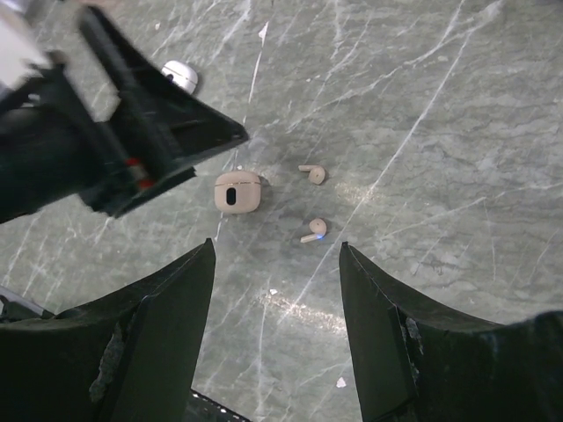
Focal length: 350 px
- the point at (x=190, y=32)/the grey marbled table @ (x=422, y=132) farther from lens: the point at (x=190, y=32)
- the charging case @ (x=237, y=192) camera range: 0.363 metres
- the point at (x=448, y=26) range from camera: 0.318 metres
- camera depth of the point at (x=417, y=90): 0.323 metres
- the point at (x=431, y=224) z distance from camera: 0.304 metres
- 3D dist the grey marbled table @ (x=422, y=132) to the charging case @ (x=237, y=192): 0.189 metres
- depth to the point at (x=342, y=87): 0.354 metres
- distance between the point at (x=448, y=26) and the point at (x=24, y=306): 0.670 metres
